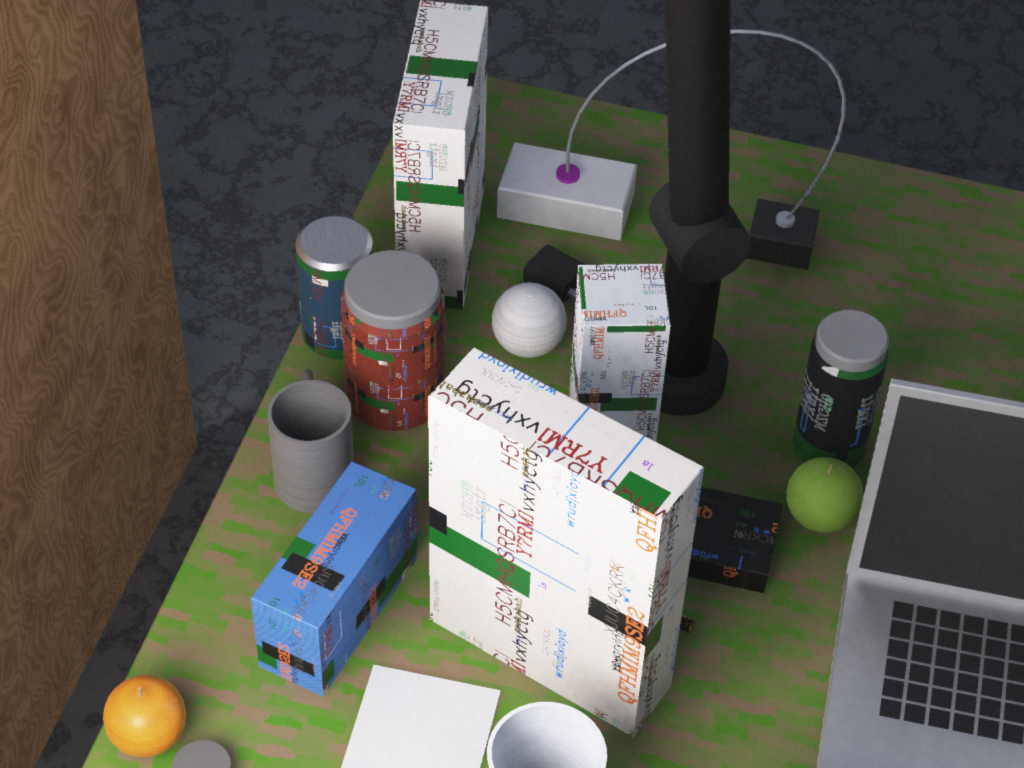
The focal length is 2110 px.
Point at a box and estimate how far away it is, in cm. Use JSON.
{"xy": [558, 538], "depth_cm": 151.5}
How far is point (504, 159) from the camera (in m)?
2.06
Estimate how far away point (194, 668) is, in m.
1.67
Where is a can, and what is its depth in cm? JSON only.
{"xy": [326, 278], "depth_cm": 180.0}
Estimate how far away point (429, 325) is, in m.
1.74
